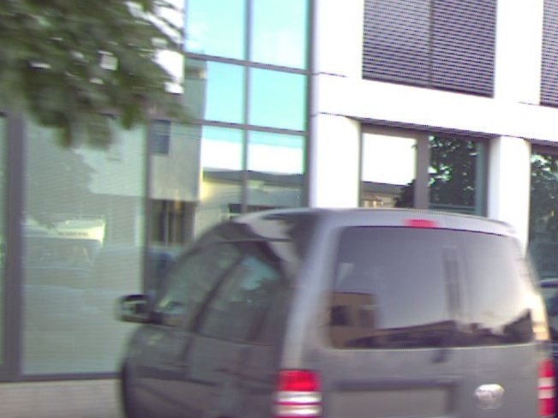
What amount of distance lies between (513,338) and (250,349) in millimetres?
1325

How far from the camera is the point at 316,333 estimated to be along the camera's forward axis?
13.0ft

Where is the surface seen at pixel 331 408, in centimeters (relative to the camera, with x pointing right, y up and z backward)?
(23, -88, -392)

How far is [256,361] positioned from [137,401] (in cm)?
273

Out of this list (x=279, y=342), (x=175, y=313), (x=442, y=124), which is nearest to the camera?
(x=279, y=342)

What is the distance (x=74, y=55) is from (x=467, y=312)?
332 centimetres

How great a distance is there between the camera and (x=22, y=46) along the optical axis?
4.91m

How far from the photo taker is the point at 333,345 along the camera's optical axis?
3978 millimetres

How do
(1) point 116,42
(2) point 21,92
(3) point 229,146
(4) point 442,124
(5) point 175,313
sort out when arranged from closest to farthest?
(2) point 21,92 < (1) point 116,42 < (5) point 175,313 < (3) point 229,146 < (4) point 442,124

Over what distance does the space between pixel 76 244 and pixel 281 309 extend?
725 centimetres

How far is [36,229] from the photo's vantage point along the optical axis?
1078cm

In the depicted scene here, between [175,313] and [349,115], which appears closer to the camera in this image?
[175,313]

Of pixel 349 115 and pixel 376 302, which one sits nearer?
pixel 376 302

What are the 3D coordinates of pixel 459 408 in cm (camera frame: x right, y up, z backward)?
(88, -94, -406)

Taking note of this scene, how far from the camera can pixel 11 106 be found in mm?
4681

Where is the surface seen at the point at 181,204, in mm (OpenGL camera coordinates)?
(-3675, 126, -35790)

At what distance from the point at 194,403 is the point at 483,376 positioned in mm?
1711

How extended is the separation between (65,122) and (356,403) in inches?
93.9

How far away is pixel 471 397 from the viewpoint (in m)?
4.13

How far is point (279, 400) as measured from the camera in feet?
13.0

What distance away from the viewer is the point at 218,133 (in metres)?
11.3

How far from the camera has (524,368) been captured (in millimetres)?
4325

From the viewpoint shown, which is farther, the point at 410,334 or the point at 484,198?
the point at 484,198
